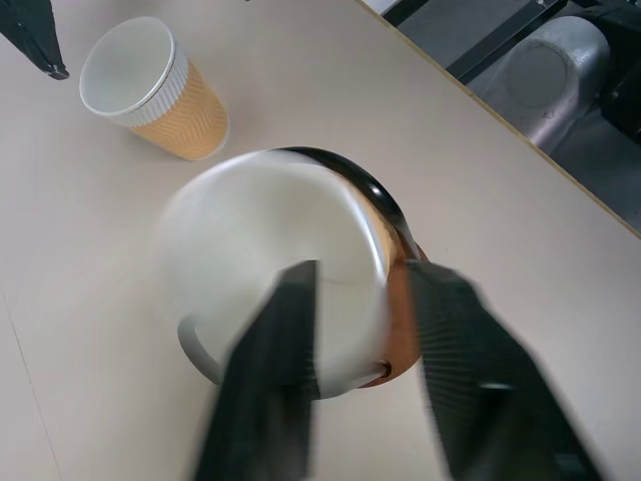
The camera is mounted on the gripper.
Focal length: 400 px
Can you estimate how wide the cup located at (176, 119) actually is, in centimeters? Best guess: 6.2 centimeters.
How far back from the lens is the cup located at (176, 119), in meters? Roughly 0.257 meters from the viewpoint.
